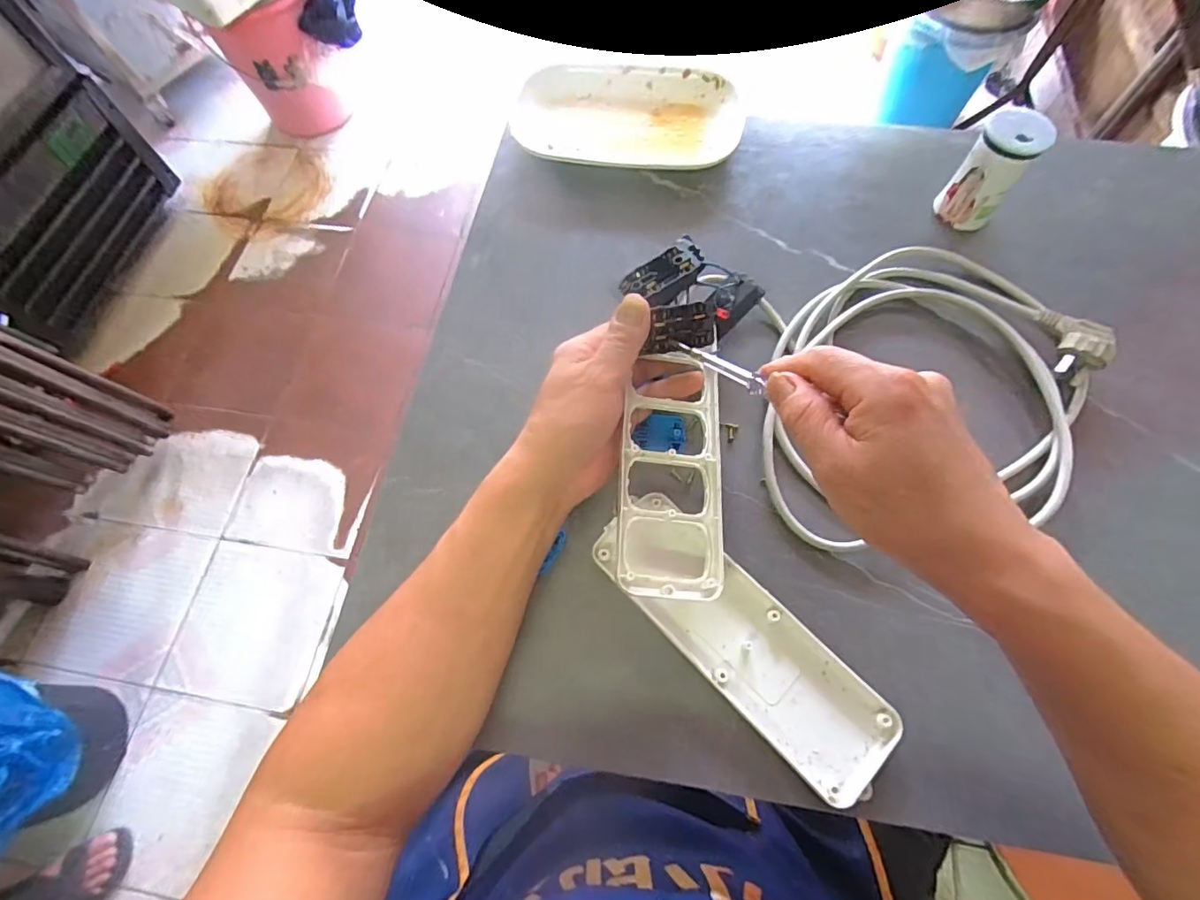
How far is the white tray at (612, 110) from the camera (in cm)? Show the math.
Edges: (511, 113), (746, 122)
Real span ≈ 23.7 cm
Span in the image = √((746 - 511)² + (122 - 113)²) = 235 px
Focal length ≈ 520 px
Distance = focal length · real span / span in the image = 520 · 23.7 / 235 = 52.4 cm
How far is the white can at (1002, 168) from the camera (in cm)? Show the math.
Edges: (1037, 111), (942, 223)
Real span ≈ 12.3 cm
Span in the image = √((1037 - 942)² + (223 - 111)²) = 147 px
Distance = focal length · real span / span in the image = 520 · 12.3 / 147 = 43.5 cm
